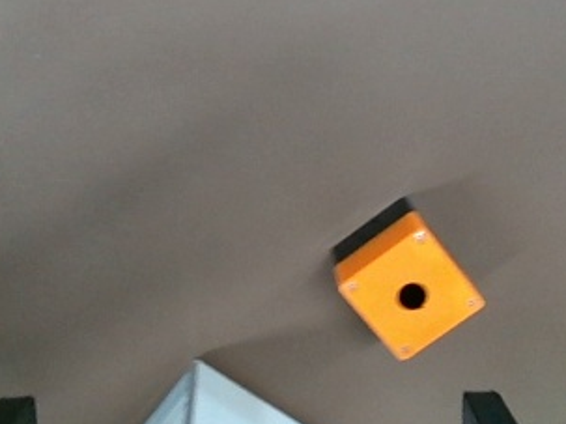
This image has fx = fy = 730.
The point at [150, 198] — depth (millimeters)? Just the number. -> 541
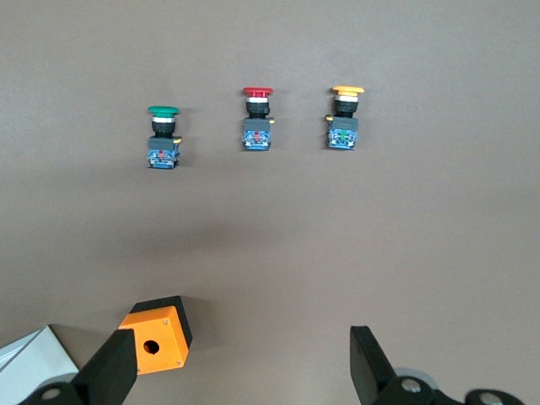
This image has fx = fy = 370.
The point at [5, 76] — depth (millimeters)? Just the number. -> 466
